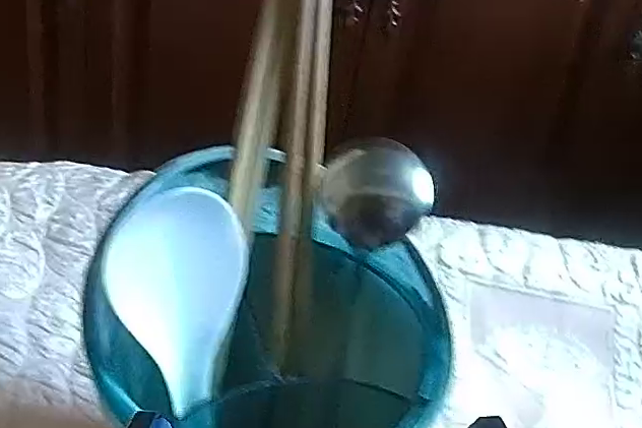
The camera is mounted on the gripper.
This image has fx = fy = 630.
Suppose the metal spoon @ (x=377, y=207) and the white plastic spoon @ (x=176, y=289) trade spots. Would the metal spoon @ (x=377, y=207) then be the one farther right in the image?
Answer:
no
If a strip of tape covers one side edge of the picture far enough to hide the white plastic spoon @ (x=176, y=289) but not the metal spoon @ (x=377, y=207), which edge is it on: right or left?
Answer:
left
